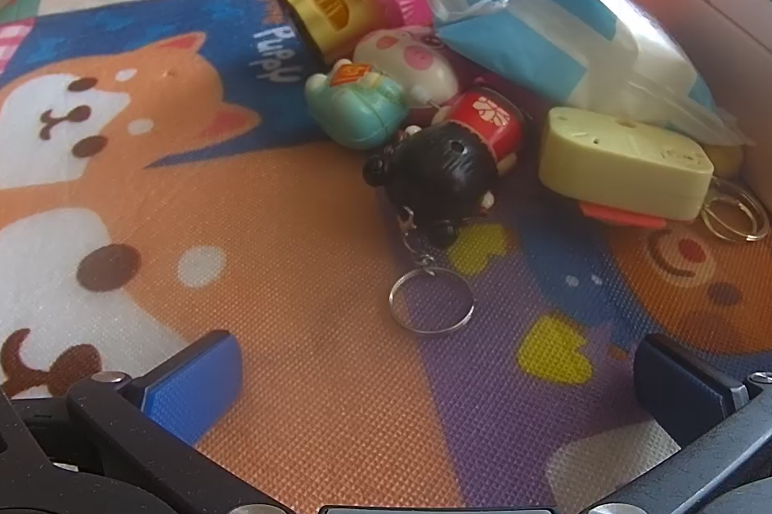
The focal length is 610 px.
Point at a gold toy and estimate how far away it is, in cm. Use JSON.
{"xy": [333, 11], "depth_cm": 26.5}
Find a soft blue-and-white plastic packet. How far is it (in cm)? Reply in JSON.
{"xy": [566, 39], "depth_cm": 20.4}
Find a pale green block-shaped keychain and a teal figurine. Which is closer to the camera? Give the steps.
Pale green block-shaped keychain: pixel (627, 166), depth ≈ 17.8 cm
Teal figurine: pixel (357, 109), depth ≈ 21.1 cm
Depths: 17.8 < 21.1
Answer: pale green block-shaped keychain
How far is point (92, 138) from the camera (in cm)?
24.0
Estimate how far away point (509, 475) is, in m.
0.13
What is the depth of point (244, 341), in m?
0.16
